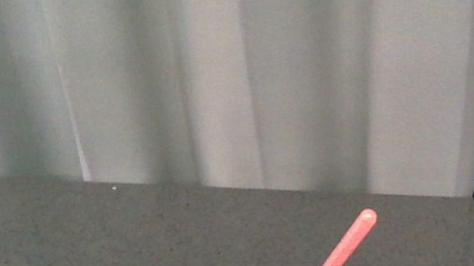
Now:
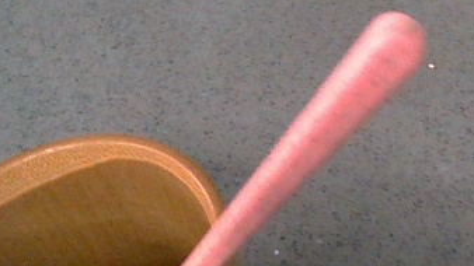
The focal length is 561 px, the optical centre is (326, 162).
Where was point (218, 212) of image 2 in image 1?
out of view
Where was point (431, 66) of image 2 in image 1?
[397, 252]
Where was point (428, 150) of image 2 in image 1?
out of view
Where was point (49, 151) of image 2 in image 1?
out of view
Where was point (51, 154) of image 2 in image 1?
out of view
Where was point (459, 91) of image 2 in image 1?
out of view
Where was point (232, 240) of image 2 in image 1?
out of view
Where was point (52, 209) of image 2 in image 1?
out of view
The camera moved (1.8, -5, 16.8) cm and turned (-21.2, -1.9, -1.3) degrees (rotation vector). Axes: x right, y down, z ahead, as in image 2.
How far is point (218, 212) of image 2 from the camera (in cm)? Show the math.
Same point in image 1: out of view, so can't triangulate
Estimated depth ~ 14.2 cm
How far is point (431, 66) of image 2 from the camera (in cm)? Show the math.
Same point in image 1: (397, 252)
Lens distortion: small
With the camera's turn undone = (397, 252) rotated by (21.2, 1.9, 1.3) degrees = (417, 44)
Parallax in y = 44 - 66 = -22 px
Pixels from centre = 44 - 162 = -118 px
Depth = (focal length * move down - pixels from centre * move ahead) / parallax = (561 * (-5) - (-118) * 16.8) / (-22) = (-2805 - (-1982.4)) / (-22) = -822.6 / (-22) = 37.4 cm
